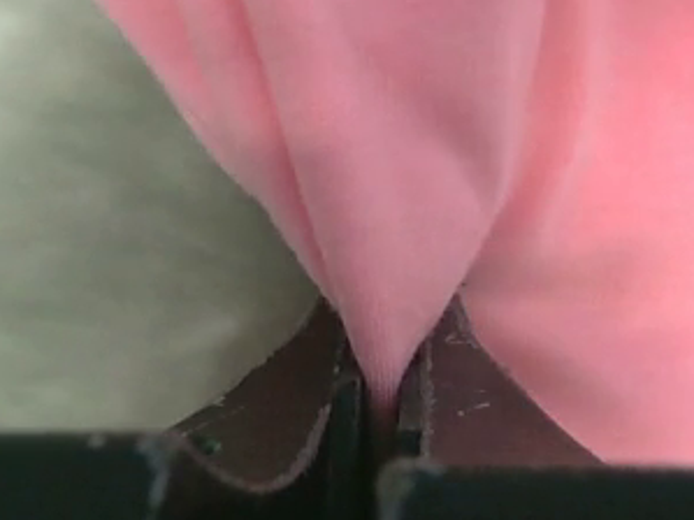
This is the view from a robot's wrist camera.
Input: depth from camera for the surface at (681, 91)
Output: Roughly 6.4in.
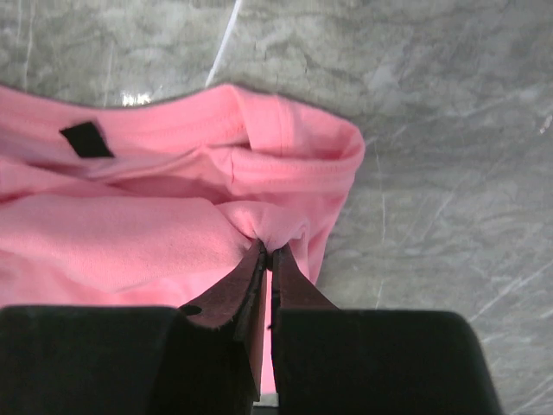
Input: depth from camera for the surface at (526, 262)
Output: Roughly 8.5in.
